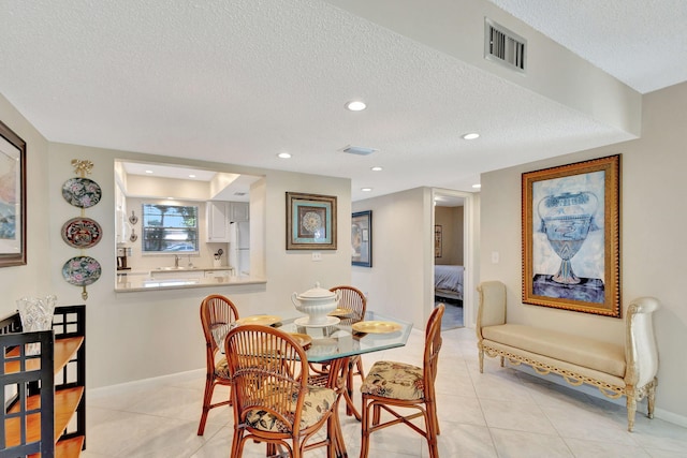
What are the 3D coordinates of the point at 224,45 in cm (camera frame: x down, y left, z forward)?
(-76, 49, 140)

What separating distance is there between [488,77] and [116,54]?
171 centimetres

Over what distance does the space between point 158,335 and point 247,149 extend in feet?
6.26

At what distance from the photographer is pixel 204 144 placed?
2805mm

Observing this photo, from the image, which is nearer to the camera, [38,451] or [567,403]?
[38,451]

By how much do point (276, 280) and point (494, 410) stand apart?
2.38 meters

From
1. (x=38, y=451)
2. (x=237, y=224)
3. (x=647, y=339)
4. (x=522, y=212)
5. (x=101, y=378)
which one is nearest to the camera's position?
(x=38, y=451)

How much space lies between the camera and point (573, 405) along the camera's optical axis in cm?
275

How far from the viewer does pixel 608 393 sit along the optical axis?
254 centimetres

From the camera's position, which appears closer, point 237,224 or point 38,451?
point 38,451

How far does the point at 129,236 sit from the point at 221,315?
4158 millimetres

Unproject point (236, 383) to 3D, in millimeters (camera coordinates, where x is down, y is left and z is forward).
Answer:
(773, 534, 1693)

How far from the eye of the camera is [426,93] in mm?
1841

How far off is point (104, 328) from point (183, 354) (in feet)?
2.31

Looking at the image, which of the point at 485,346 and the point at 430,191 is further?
the point at 430,191

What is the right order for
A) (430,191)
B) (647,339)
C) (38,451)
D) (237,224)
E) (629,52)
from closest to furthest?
(38,451)
(629,52)
(647,339)
(430,191)
(237,224)

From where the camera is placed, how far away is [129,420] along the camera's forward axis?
2.48 metres

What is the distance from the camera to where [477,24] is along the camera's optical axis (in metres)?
1.59

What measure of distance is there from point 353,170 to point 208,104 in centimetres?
199

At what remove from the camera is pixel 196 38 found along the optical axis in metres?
1.34

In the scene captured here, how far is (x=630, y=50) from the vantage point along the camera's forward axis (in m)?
2.06

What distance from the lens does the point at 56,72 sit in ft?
5.29

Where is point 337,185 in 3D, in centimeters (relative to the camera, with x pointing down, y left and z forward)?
(-55, 7, 421)
